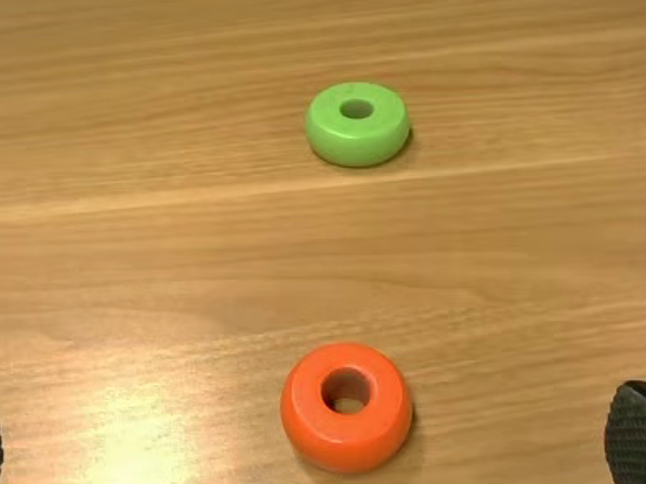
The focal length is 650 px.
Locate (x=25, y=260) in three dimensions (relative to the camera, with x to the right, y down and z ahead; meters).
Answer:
(-0.132, 0.008, 0.281)

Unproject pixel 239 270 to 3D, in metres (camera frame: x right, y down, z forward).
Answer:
(-0.036, 0.012, 0.275)

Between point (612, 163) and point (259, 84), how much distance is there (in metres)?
0.19

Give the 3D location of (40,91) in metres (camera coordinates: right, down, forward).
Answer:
(-0.169, -0.090, 0.372)

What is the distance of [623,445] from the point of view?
0.08 meters

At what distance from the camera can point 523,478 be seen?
0.702ft

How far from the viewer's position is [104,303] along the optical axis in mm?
264

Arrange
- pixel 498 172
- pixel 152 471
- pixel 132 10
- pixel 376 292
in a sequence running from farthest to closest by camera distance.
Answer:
pixel 132 10 → pixel 498 172 → pixel 376 292 → pixel 152 471

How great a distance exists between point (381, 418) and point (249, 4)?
1.082 ft

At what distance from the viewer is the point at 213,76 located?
37.8 centimetres

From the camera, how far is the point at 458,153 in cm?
32.5

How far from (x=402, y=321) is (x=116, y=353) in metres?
0.11

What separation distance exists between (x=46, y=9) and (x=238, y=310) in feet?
1.03

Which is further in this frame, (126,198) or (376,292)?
(126,198)

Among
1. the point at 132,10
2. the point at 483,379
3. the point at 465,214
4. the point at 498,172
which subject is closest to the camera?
the point at 483,379

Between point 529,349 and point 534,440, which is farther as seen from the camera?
point 529,349

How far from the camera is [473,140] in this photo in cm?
33.2

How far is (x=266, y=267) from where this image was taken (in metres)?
0.28

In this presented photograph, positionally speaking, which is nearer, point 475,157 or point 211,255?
point 211,255

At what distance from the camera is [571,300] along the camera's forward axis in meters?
0.26

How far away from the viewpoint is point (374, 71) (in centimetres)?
37.8

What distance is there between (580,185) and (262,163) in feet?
0.50

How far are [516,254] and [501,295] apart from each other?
0.081 feet
